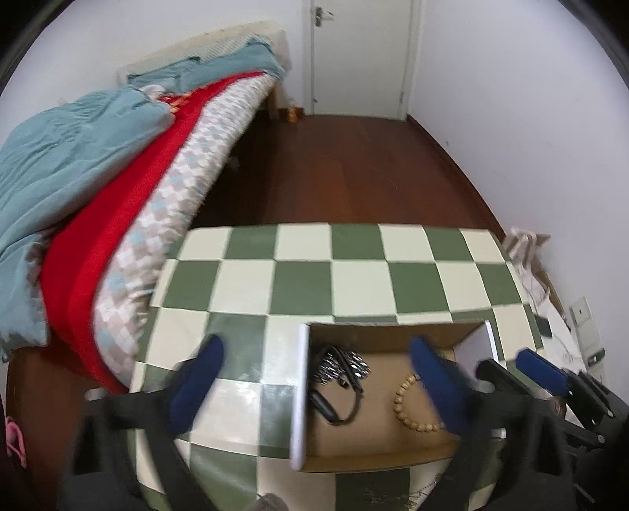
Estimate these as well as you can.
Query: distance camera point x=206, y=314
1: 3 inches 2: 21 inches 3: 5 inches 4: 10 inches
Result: 4: 10 inches
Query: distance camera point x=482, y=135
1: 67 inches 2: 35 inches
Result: 2: 35 inches
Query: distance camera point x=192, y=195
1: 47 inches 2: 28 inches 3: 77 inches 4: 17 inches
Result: 4: 17 inches
